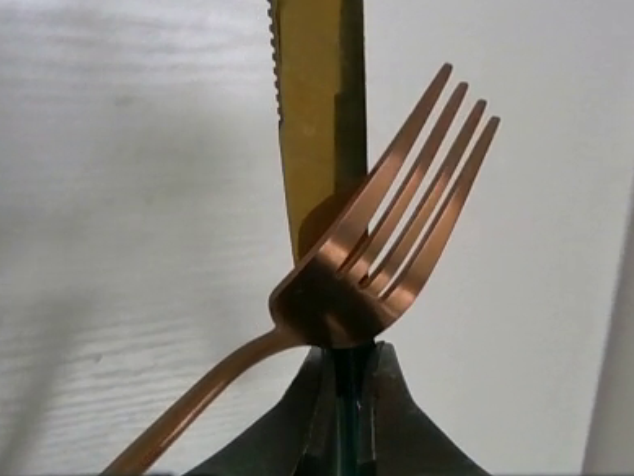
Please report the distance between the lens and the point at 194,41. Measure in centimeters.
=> 18.7 centimeters
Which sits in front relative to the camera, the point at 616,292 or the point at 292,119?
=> The point at 292,119
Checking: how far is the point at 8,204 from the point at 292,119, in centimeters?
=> 10.1 centimeters
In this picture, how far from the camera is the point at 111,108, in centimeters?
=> 18.1 centimeters
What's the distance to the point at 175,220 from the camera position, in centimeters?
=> 19.6 centimeters
